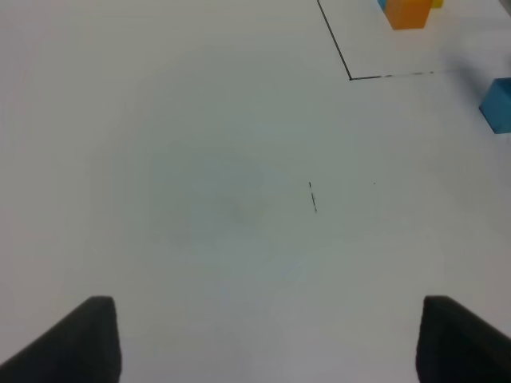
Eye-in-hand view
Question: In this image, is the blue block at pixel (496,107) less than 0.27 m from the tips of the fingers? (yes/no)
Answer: No.

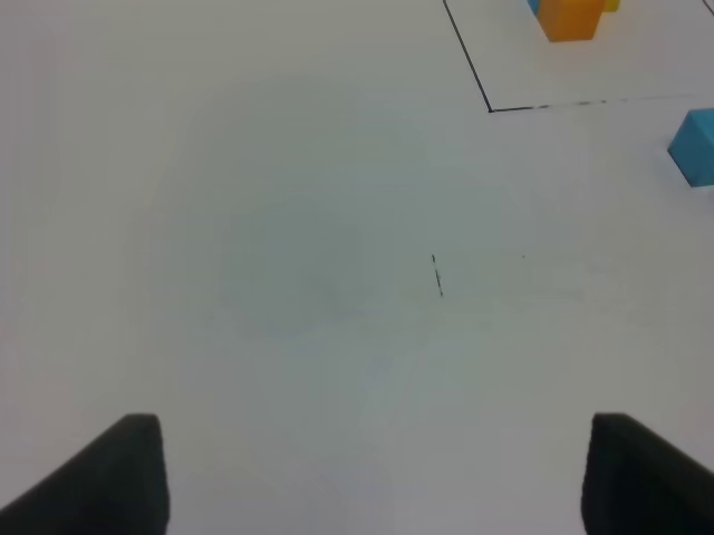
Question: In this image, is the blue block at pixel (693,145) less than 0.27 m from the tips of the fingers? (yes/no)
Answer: No.

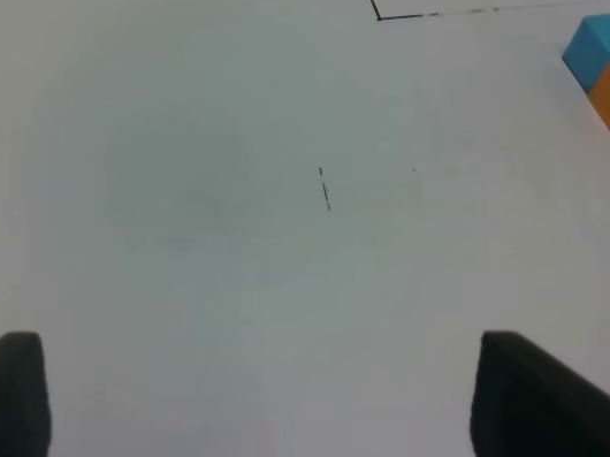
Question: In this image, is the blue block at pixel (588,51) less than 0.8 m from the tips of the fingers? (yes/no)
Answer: Yes.

